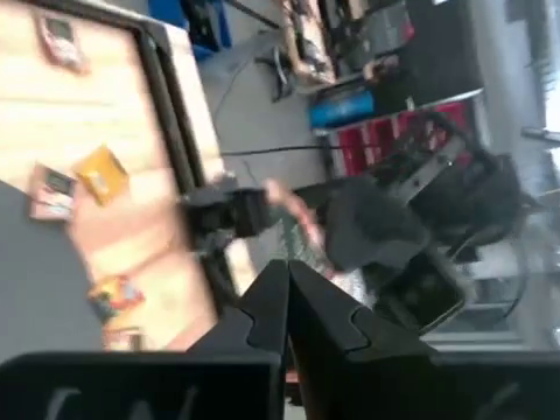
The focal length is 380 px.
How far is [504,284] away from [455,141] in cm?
503.6

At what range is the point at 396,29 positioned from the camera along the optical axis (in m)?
4.229

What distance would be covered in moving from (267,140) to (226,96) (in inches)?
26.82

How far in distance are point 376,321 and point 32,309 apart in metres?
0.466

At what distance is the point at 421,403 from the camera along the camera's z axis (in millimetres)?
39

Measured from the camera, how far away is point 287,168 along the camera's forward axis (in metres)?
3.661

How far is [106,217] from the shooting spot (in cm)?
53.6

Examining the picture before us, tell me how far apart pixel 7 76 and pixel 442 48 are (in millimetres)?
4578

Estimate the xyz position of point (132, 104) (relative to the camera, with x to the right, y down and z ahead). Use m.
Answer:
(-0.253, -0.181, 0.630)

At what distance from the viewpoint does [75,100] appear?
0.521 meters

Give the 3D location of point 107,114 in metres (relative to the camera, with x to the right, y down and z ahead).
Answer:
(-0.270, -0.149, 0.573)

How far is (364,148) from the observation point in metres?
4.539

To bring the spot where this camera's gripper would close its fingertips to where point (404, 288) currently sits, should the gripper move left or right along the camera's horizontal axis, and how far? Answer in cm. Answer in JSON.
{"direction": "right", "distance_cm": 8.4}

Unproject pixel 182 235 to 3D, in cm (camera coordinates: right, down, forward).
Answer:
(-18.1, 4.7, 68.9)

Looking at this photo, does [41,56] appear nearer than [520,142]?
Yes

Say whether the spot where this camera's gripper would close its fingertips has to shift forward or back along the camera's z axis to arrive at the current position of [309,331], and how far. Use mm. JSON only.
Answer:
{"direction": "back", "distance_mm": 29}

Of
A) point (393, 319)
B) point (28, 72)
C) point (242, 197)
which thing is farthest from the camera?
point (242, 197)

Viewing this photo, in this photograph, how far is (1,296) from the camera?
0.384m

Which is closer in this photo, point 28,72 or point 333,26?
point 28,72

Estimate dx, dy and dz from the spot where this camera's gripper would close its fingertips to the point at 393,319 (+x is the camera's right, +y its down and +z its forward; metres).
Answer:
(0.077, 0.057, 0.162)

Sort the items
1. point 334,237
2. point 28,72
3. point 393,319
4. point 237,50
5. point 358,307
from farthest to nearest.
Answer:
point 237,50 > point 28,72 > point 393,319 > point 334,237 > point 358,307

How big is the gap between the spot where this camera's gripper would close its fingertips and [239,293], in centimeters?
73.2

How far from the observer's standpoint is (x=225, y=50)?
2421 millimetres

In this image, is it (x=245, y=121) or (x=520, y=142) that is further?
(x=520, y=142)

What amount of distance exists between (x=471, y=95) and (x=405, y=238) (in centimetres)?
459.7

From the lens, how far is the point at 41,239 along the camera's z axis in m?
0.436

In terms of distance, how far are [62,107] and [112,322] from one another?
1.002 ft
